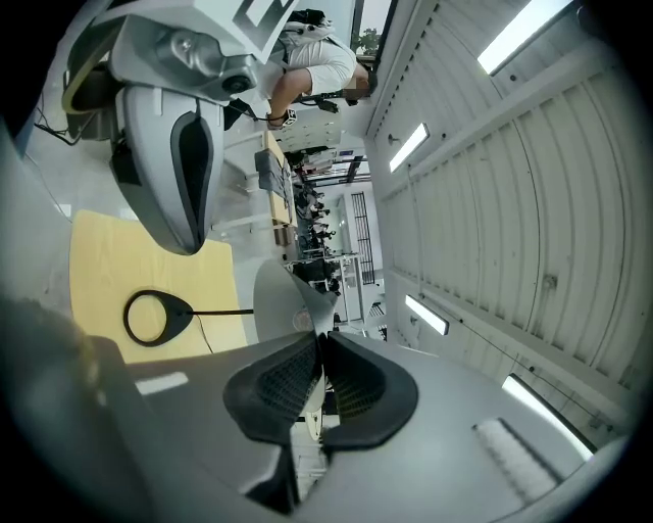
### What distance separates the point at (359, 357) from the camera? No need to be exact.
Estimated at 3 inches.

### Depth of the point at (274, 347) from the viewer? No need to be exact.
3 inches from the camera.

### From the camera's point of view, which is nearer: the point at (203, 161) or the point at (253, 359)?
The closer one is the point at (253, 359).

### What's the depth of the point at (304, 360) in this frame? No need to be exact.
Roughly 3 inches from the viewpoint.

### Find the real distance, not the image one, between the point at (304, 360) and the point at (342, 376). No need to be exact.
My estimate is 1 inch.

